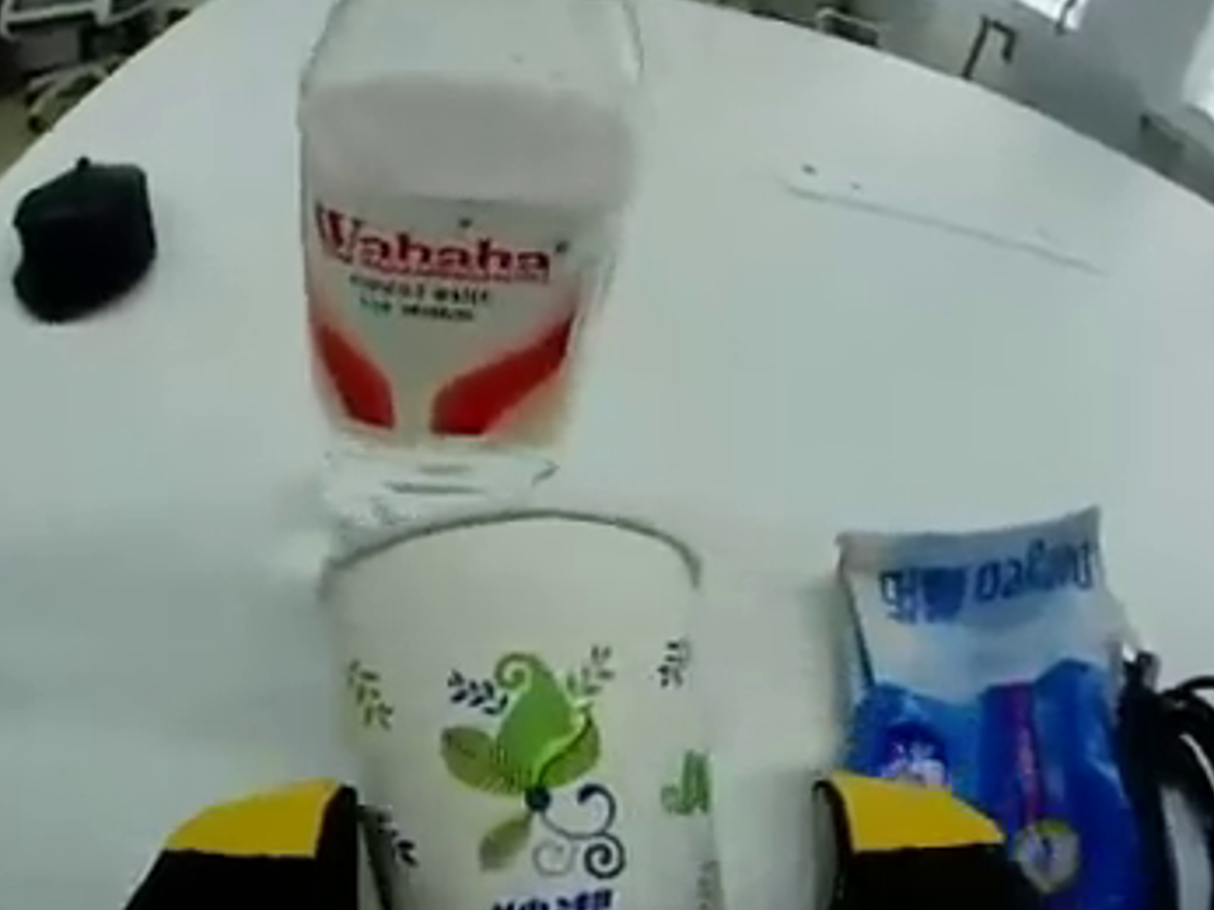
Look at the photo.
### If x increases rightward in the image, is the image x of the black mouse minus the image x of the paper cup negative or positive?
negative

### Which way should the black mouse slide to reach the nearer side edge of the photo, left or right?
left

### With only the camera's flash lighting them and equally reflective surfaces, which should I tell someone will look dimmer, the black mouse or the paper cup?
the black mouse

### Keeping the blue packet at [984, 663] visible while masking the paper cup, from which side of the image should a card slide in: right or left?
left

### If both were the same real size, which would look smaller in the photo: the paper cup or the black mouse?
the black mouse

